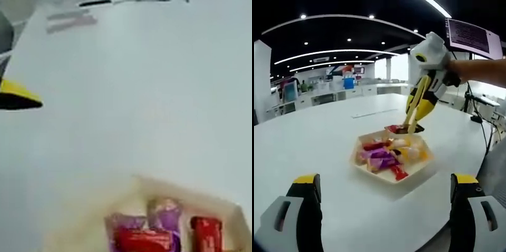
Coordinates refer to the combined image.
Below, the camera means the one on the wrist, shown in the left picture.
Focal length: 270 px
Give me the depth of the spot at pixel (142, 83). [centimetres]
46.9 centimetres

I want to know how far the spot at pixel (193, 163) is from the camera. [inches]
12.7 inches

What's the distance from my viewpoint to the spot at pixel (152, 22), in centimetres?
73.9 centimetres

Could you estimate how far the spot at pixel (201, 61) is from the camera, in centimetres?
53.6 centimetres

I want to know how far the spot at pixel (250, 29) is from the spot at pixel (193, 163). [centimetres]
63.4 centimetres

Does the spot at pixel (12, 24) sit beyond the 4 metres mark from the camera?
no

